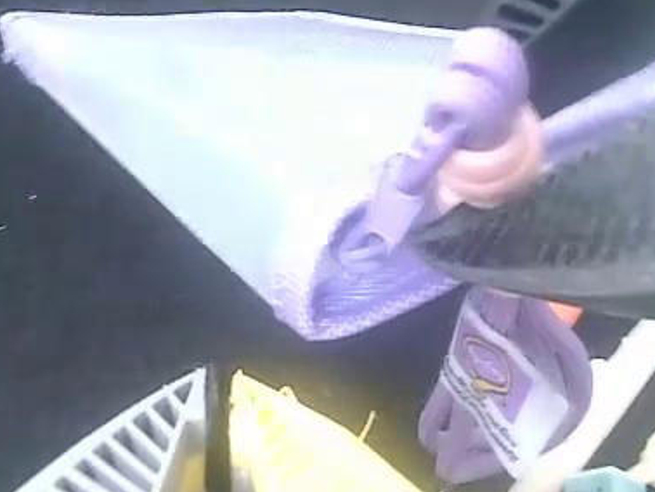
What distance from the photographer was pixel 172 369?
0.862ft

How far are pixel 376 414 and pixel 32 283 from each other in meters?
0.135

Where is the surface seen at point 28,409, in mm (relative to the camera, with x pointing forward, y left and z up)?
(254, 98, -54)

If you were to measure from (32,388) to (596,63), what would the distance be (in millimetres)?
211

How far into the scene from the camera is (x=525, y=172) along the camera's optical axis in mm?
114

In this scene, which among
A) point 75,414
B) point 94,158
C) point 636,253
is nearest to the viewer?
point 636,253

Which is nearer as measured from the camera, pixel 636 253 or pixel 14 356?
pixel 636 253

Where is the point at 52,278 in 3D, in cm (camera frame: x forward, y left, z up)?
(28.6, 10.1, -1.2)

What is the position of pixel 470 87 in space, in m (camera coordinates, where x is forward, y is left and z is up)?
(0.101, -0.018, 0.020)

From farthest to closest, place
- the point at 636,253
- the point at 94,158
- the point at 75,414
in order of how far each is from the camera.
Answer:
the point at 94,158
the point at 75,414
the point at 636,253

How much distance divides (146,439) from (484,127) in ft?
0.201

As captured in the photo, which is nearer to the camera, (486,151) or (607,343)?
(486,151)

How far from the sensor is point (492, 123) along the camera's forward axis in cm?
10.4

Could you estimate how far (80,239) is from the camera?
0.296 meters

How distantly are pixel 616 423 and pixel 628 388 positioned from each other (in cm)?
1.3

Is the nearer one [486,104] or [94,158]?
[486,104]

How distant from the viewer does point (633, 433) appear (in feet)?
0.797

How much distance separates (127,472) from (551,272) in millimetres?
62

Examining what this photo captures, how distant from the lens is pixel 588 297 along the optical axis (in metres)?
0.106

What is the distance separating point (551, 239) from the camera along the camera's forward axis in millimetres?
109

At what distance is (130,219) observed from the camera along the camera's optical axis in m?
0.301

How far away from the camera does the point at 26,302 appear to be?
0.280 metres

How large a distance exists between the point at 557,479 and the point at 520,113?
0.515ft
